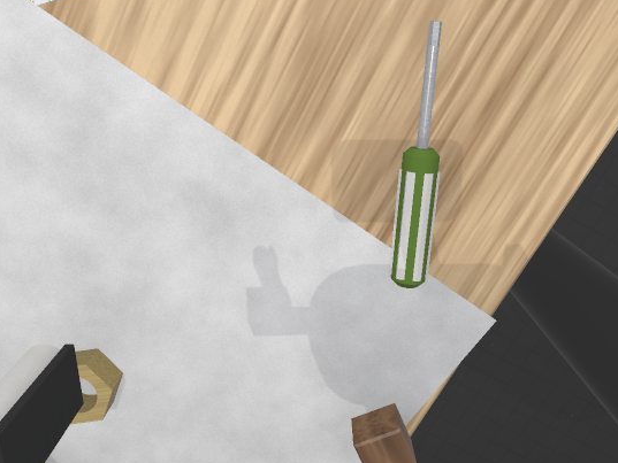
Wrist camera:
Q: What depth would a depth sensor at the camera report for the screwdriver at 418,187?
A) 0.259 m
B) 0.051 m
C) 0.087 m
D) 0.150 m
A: A
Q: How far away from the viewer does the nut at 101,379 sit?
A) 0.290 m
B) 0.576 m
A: A
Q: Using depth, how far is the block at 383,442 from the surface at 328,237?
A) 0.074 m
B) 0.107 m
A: B
